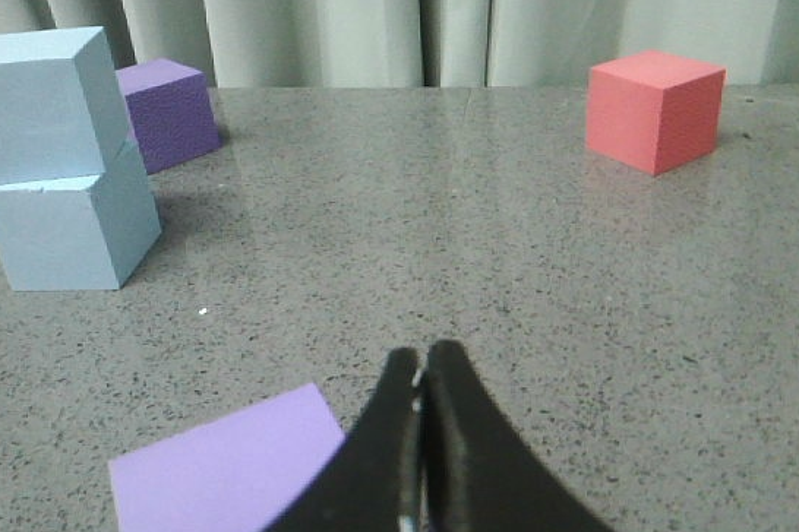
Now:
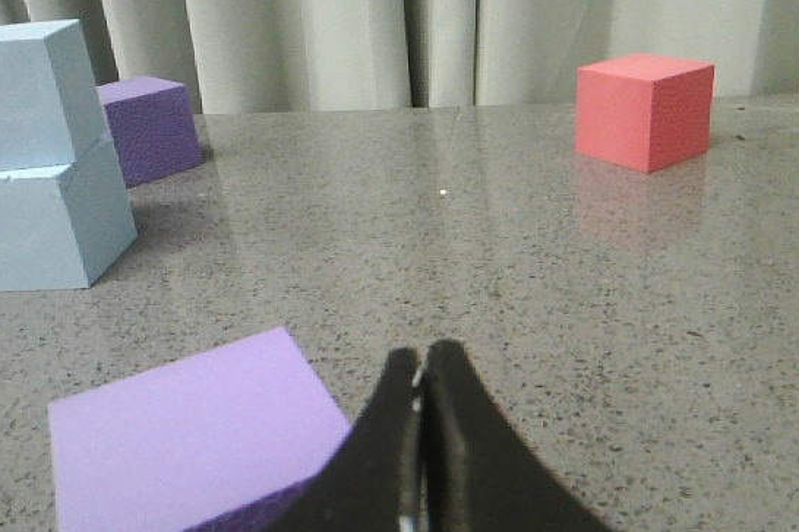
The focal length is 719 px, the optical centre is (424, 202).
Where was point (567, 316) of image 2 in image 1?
[571, 336]
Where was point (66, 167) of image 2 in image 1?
[96, 178]
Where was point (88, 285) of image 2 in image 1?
[118, 287]
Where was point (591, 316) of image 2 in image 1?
[594, 337]
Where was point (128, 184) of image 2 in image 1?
[149, 172]
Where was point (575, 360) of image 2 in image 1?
[578, 384]
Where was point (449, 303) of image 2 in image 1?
[460, 318]
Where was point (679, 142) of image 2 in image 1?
[686, 144]
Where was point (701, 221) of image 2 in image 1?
[703, 233]
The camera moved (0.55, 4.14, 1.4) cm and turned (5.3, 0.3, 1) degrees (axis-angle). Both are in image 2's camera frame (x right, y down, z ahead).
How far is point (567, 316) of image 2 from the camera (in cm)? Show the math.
Same point in image 1: (571, 336)
Lens distortion: small
Corrected for the turn = (571, 336) rotated by (-5.3, -0.3, -1) degrees = (573, 403)
Disparity in y = 403 - 316 = 87 px
Pixels from centre = 403 - 202 = 201 px
Depth = (focal length * move down - pixels from centre * move ahead) / disparity = (719 * 4.14 - 201 * 1.4) / 87 = (2976.66 - 281.4) / 87 = 2695.26 / 87 = 31.0 cm
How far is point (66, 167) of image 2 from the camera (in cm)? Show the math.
Same point in image 1: (96, 178)
Lens distortion: small
Corrected for the turn = (96, 178) rotated by (-5.3, -0.3, -1) degrees = (91, 250)
Disparity in y = 250 - 167 = 83 px
Pixels from centre = 250 - 202 = 48 px
Depth = (focal length * move down - pixels from centre * move ahead) / disparity = (719 * 4.14 - 48 * 1.4) / 83 = (2976.66 - 67.2) / 83 = 2909.46 / 83 = 35.1 cm
